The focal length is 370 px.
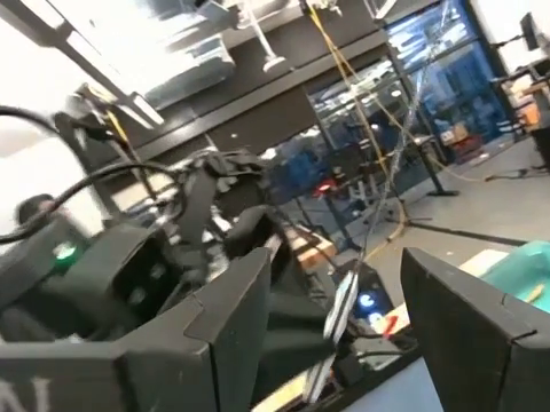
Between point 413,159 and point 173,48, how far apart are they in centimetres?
322.4

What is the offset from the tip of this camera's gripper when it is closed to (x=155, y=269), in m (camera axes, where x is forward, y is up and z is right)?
(0.117, -0.019, -0.090)

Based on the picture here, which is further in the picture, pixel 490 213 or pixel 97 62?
pixel 490 213

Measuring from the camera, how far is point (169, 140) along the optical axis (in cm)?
429.9

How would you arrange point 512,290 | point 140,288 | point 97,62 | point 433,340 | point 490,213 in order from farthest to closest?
point 490,213
point 97,62
point 512,290
point 140,288
point 433,340

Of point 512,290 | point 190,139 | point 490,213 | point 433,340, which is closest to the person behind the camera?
point 433,340

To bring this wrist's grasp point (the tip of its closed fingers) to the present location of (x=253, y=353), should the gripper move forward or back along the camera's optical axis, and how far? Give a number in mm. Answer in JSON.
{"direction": "back", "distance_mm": 23}

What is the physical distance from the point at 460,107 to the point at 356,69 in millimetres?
1513

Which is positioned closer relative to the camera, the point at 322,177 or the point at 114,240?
the point at 114,240

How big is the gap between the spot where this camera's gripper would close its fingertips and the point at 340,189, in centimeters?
445.9

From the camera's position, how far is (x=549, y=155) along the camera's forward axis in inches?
121.75

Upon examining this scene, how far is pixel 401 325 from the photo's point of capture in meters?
0.664

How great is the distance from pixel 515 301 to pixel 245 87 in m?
4.478

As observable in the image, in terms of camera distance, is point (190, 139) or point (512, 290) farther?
point (190, 139)

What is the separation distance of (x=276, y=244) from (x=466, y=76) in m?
5.321

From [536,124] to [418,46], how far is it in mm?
1964

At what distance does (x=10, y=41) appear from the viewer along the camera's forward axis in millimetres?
2413

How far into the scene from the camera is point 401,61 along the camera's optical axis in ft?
14.781

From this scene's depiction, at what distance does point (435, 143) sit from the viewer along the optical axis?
4.759m

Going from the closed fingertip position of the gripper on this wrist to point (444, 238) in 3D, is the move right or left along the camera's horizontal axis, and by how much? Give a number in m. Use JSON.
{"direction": "right", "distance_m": 1.532}

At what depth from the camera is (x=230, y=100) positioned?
14.156 ft

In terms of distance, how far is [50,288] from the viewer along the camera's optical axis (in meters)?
0.232

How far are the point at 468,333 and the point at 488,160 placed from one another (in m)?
5.445

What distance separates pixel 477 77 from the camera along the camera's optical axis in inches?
182.54

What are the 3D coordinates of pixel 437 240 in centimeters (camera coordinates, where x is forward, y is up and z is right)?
(335.3, -32.5, 151.1)

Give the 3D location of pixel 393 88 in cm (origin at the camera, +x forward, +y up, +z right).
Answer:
(447.5, 145.1, 146.5)

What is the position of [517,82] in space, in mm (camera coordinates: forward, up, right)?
(3796, 1343, 2636)
